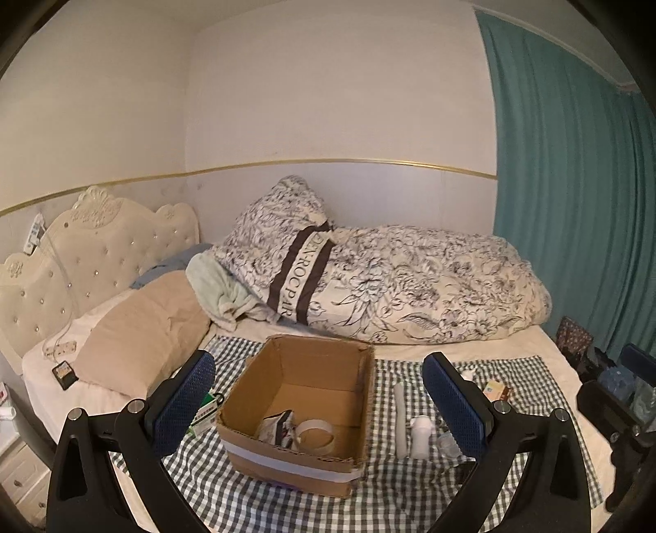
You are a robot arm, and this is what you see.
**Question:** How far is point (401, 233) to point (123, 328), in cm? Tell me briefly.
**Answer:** Best guess: 101.9 cm.

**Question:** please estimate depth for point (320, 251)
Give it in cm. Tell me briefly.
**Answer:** Approximately 79.9 cm.

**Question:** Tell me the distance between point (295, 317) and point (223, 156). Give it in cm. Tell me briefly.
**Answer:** Around 132.2 cm, point to point.

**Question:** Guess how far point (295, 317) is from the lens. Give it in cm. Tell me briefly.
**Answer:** Roughly 75.0 cm from the viewpoint.

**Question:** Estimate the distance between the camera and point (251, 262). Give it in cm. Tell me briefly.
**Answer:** Roughly 81.4 cm from the viewpoint.

